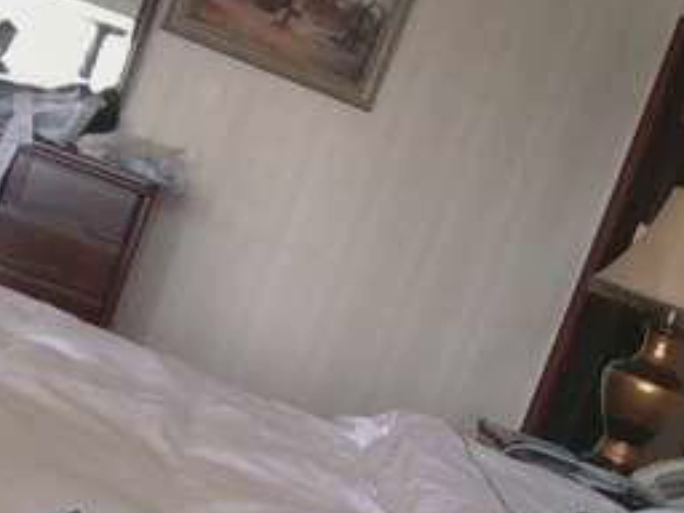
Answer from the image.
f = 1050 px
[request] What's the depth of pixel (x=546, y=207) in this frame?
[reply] around 402 cm
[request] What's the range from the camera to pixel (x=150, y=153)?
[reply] around 338 cm
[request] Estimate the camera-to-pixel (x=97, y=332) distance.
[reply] around 179 cm
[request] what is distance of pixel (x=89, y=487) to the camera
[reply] around 96 cm
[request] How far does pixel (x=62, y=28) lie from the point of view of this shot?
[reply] around 368 cm
